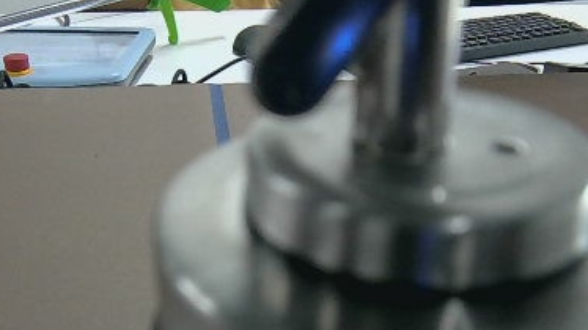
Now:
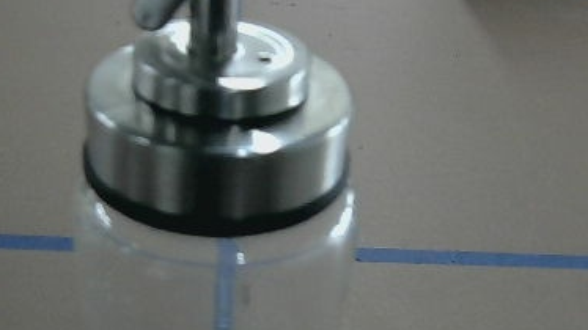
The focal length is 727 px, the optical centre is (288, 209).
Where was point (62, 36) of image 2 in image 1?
[34, 178]
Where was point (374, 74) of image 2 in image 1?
hidden
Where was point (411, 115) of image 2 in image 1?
hidden
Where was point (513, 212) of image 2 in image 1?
out of view
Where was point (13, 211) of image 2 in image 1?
out of view
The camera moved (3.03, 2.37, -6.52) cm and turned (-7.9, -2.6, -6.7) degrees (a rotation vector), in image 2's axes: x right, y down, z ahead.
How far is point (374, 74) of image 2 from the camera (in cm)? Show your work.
Same point in image 1: hidden, so can't triangulate
Estimated depth ≈ 52.6 cm
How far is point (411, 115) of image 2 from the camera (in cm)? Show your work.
Same point in image 1: hidden, so can't triangulate
Estimated depth ≈ 48.4 cm
